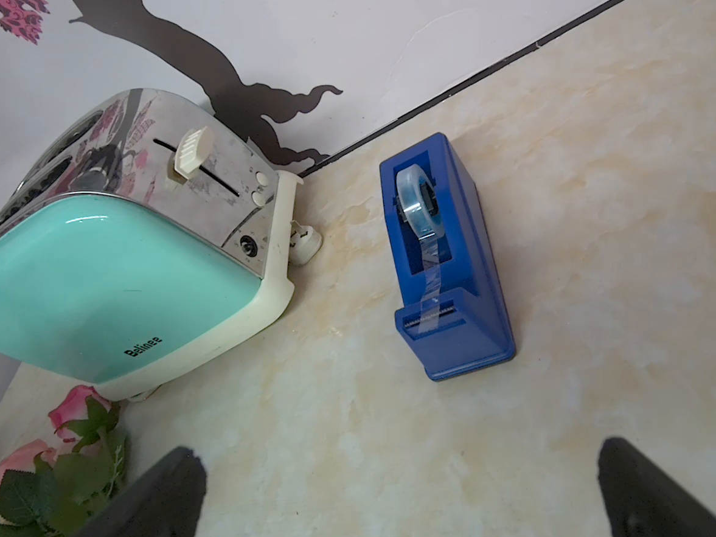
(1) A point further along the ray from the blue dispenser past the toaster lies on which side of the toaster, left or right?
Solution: left
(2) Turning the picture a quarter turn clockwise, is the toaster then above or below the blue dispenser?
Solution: above
